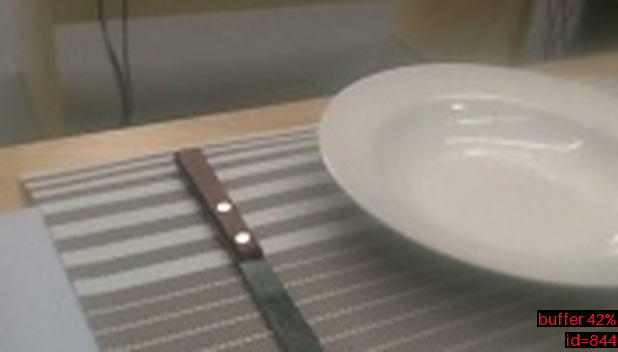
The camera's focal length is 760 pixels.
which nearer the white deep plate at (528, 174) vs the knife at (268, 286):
The knife
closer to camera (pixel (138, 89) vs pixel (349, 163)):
Pixel (349, 163)
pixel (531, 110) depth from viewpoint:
46.8 centimetres
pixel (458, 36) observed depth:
220.2 centimetres
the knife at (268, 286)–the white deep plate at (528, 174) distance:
18.2 centimetres
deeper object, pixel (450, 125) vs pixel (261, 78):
Pixel (261, 78)
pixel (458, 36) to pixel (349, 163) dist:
190.1 centimetres
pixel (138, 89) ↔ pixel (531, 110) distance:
174.2 centimetres
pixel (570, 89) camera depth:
47.6 centimetres
